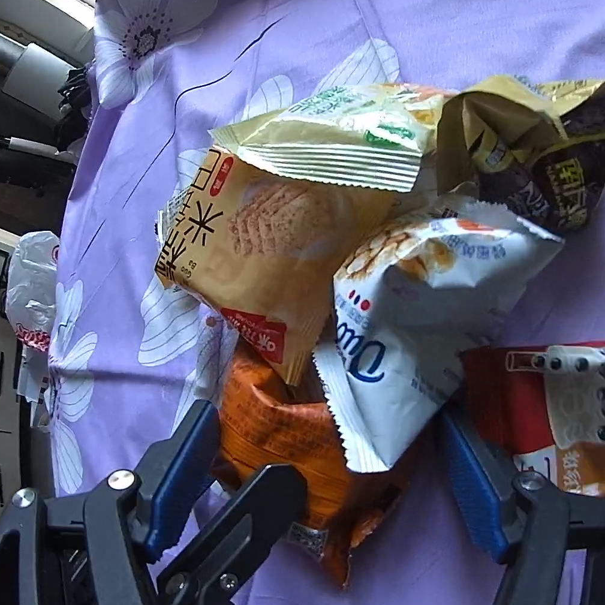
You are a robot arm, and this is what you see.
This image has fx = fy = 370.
[request] Which half of the photo, left or right, would you crop off to get rid of the white packet at (435, 282)?
[reply] Right.
[request] To nest the white packet at (435, 282) onto the red packet at (604, 414), which horizontal direction must the white packet at (435, 282) move as the camera sees it: left or right?
[reply] Right.
[request] From the camera's view, a person staring at the yellow packet at (255, 241) hears 'look at the red packet at (604, 414)'. Which way do they turn, right or left?
[reply] Right.
[request] Scanning this photo from top to bottom, which do you reach first, the yellow packet at (255, 241) or the red packet at (604, 414)?
[reply] The yellow packet.
